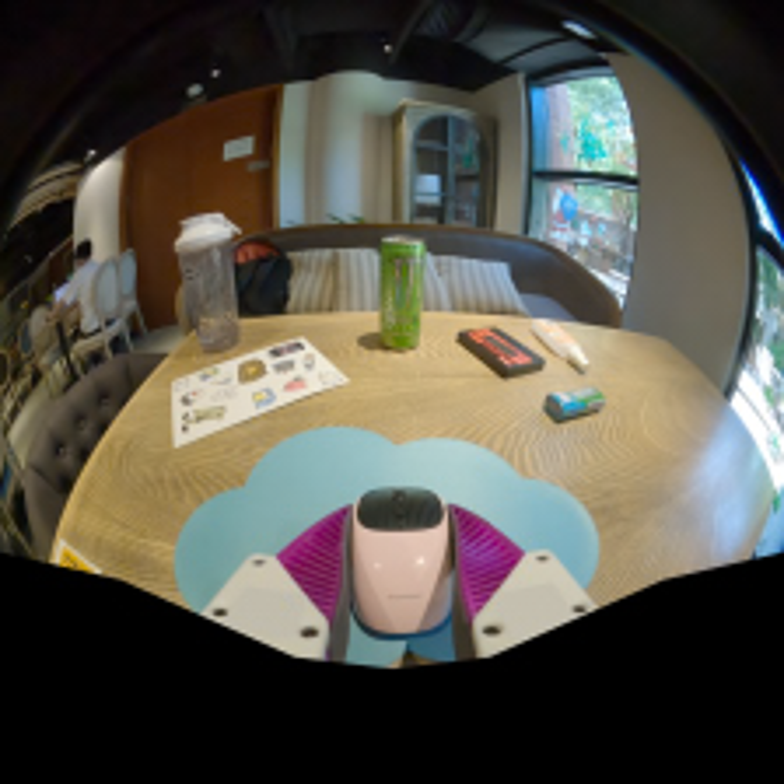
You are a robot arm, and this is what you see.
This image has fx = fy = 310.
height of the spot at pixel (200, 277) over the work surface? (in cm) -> 12.3 cm
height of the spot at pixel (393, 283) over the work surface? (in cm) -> 9.5 cm
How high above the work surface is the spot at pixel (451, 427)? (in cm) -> 0.0 cm
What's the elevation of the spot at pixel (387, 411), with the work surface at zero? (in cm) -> 0.0 cm
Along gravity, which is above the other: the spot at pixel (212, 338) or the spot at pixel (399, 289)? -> The spot at pixel (399, 289)
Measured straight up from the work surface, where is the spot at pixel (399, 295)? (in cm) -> 7.9 cm
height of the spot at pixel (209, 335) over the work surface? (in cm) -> 3.0 cm
